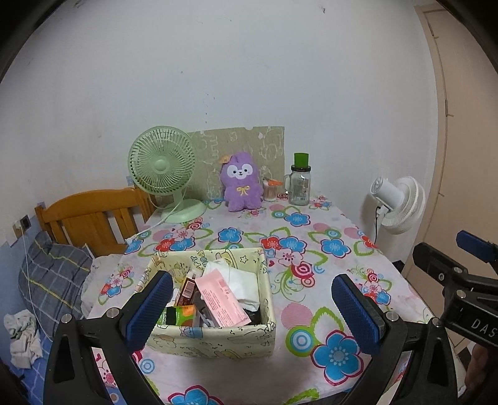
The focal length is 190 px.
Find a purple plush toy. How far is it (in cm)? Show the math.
Pixel: (241, 180)
Endpoints: (223, 186), (259, 178)
Size in the image = sqrt((259 - 223)^2 + (186 - 178)^2) = 37 px
Actual size: about 13.1 cm
Distance = focal length * actual size / size in the image = 190 * 13.1 / 37 = 67.3 cm
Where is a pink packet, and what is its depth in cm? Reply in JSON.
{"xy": [223, 301], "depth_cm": 23.7}
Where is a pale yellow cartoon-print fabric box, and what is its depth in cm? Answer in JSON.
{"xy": [215, 338], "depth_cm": 18.8}
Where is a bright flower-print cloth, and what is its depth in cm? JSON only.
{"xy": [311, 315], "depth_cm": 29.1}
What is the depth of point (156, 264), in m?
0.299
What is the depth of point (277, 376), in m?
0.197
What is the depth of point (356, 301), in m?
0.079
